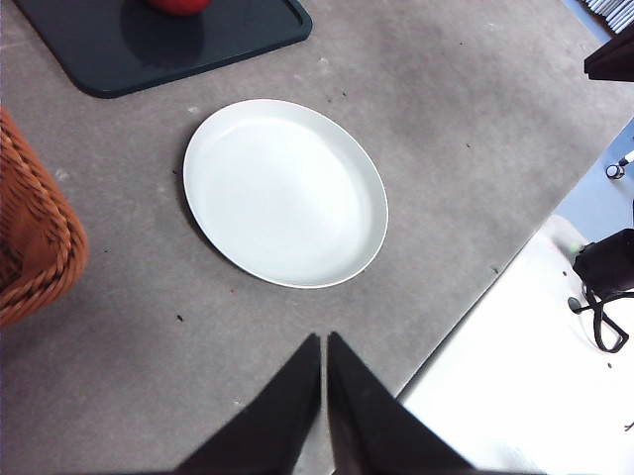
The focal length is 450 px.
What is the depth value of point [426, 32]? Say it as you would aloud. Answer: Six hundred sixteen millimetres
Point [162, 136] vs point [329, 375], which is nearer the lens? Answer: Point [329, 375]
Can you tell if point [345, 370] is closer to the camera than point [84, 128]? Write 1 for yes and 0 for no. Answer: 1
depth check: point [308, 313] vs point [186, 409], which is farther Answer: Point [308, 313]
